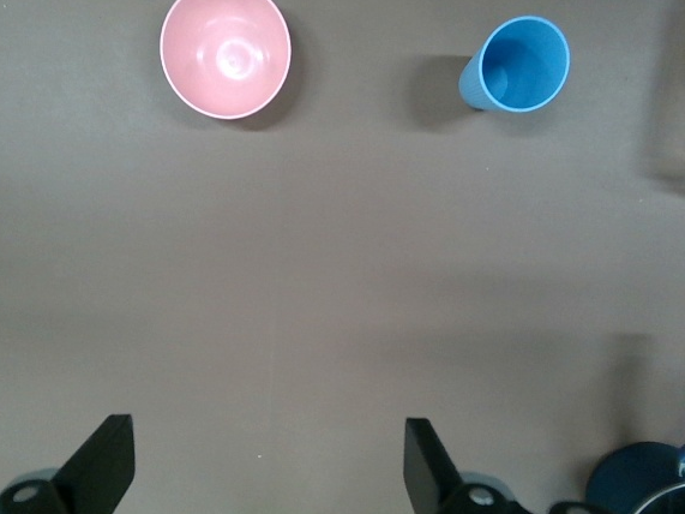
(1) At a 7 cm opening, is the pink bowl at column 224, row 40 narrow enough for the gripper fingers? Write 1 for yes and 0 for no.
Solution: 0
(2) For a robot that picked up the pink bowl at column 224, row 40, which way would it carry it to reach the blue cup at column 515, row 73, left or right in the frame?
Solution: right
